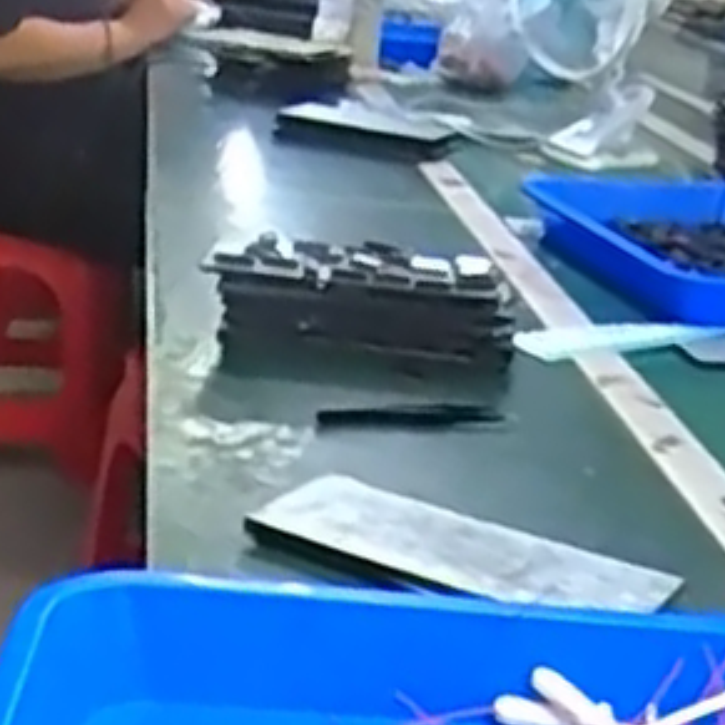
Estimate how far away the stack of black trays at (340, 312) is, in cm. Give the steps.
Edges: (218, 296), (513, 306)
Real span ≈ 20.2 cm
Span in pixels = √((513 − 218)² + (306 − 296)²) = 295 px
Focal length ≈ 1550 px
Depth = focal length × real span ÷ span in pixels = 1550 × 20.2 ÷ 295 = 106.1 cm
